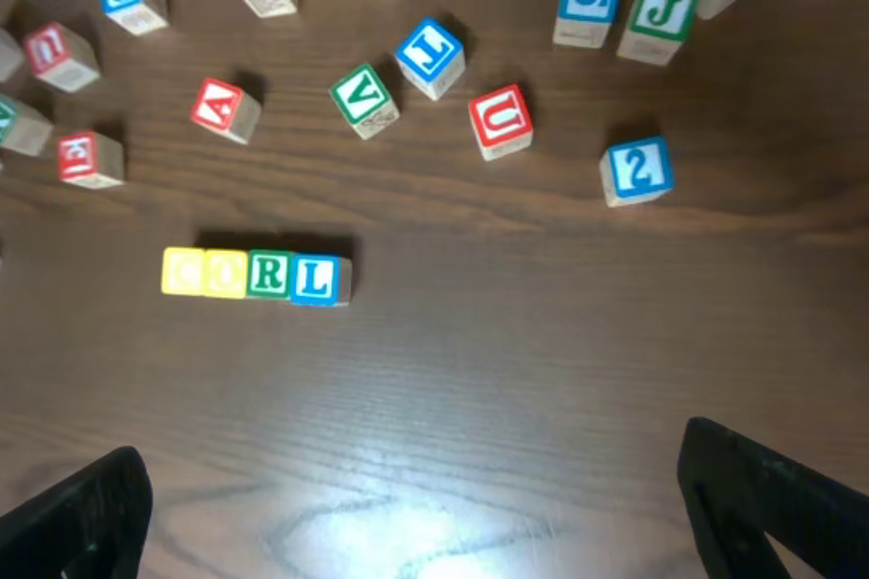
Question: Operator check: the yellow cube @ (226, 262) left or right of TCP?
Answer: Left

Question: What's the planar correction from the current tool axis to the block @ (636, 169)? No need to be exact. Say it as you would aloud.
Answer: Thirteen centimetres right and one centimetre up

Question: Determine if the end effector, advanced 10 centimetres along its pointing direction, would still be short of the block @ (636, 169).
Answer: Yes

Question: What is the remaining forward travel for the fingers to reach the yellow cube @ (226, 262)? No need to be exact. Say it as you would aloud.
Answer: Twenty-four centimetres

